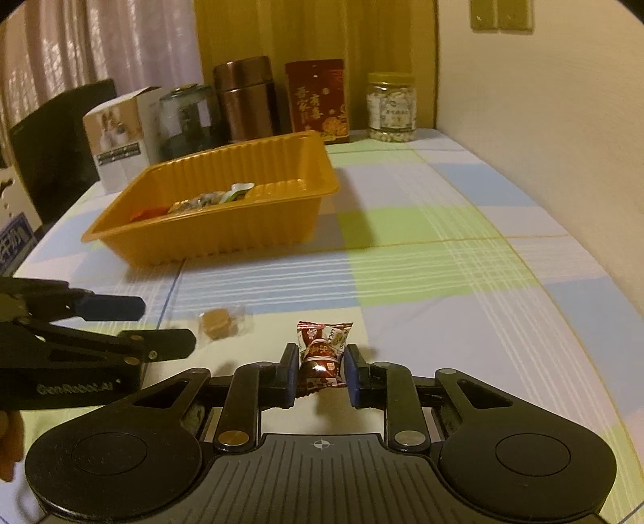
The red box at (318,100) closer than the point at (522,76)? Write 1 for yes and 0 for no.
0

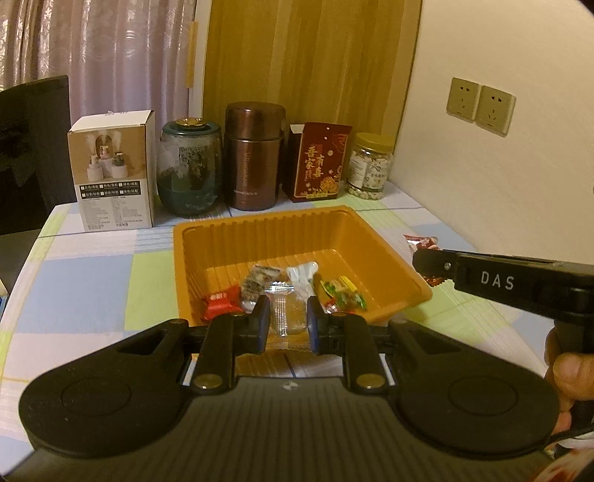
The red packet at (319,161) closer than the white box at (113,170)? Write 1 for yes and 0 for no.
0

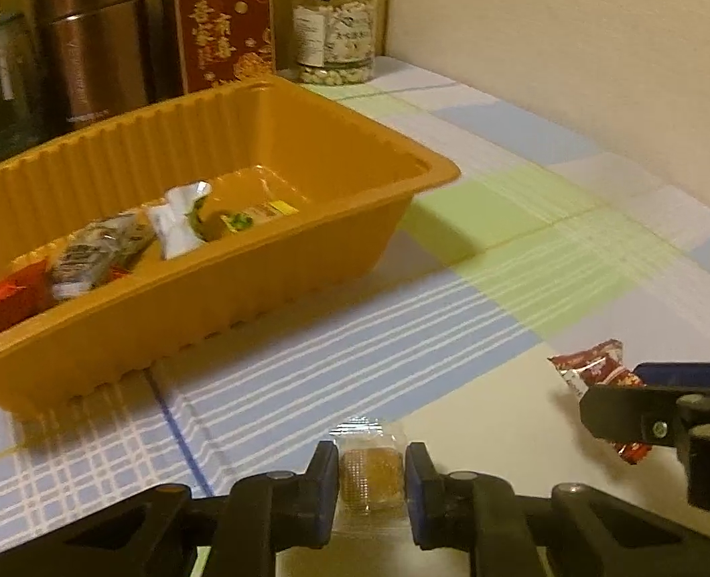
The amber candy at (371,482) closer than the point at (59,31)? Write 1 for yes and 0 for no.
1

